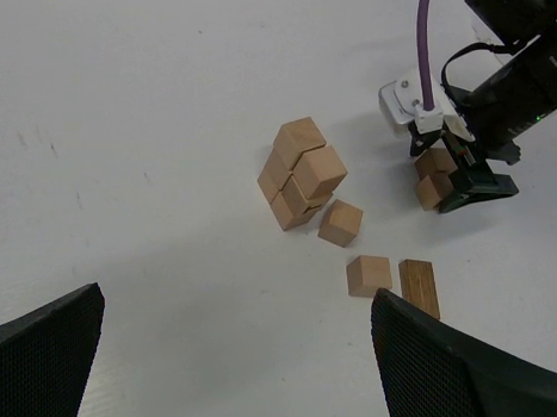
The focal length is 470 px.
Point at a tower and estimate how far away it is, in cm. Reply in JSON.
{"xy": [296, 174], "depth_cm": 40.4}
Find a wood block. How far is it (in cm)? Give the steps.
Position in the image: (340, 223)
Opposite edges: (332, 242), (350, 204)
Size in pixels = √((350 − 332)² + (242 − 204)²) = 42 px
Physical size ≈ 4.0 cm
Depth = focal length × physical size / size in pixels = 470 × 4.0 / 42 = 44.8 cm
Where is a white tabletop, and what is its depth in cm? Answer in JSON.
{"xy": [111, 129], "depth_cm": 45.1}
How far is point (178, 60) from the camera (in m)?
0.509
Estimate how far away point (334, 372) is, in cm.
40.8
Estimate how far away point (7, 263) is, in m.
0.373
